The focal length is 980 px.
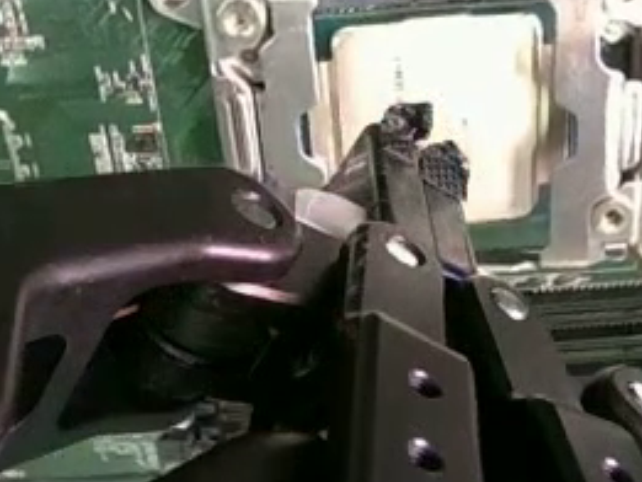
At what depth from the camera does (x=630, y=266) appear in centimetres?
20.9

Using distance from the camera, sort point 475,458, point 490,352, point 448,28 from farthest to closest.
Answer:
point 448,28, point 490,352, point 475,458

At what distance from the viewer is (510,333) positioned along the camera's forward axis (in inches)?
4.66

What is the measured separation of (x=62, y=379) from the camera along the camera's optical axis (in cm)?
9.7

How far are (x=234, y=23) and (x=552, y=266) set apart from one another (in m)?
0.085

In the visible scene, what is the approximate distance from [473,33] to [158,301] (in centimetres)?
9.3

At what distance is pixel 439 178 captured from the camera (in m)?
0.154

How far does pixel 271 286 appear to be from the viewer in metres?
0.111

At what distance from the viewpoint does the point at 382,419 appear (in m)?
0.085

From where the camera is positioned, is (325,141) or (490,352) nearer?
(490,352)

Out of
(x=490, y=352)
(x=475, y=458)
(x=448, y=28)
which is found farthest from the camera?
(x=448, y=28)

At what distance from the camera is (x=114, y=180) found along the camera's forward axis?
10.4 cm

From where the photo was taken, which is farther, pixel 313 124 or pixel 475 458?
pixel 313 124

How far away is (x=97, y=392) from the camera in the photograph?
0.105 meters

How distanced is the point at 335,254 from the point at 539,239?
3.39 inches

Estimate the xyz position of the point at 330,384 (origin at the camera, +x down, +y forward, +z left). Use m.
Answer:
(0.014, 0.097, -0.001)

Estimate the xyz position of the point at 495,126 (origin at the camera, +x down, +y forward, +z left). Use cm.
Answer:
(-2.2, 18.4, -3.3)

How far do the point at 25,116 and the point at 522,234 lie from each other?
0.103m

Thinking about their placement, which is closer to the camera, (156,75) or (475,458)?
(475,458)

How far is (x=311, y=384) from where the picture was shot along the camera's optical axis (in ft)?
0.346

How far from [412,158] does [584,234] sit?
0.048 metres

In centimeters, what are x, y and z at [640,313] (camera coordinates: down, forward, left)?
(1.6, 21.4, -7.1)
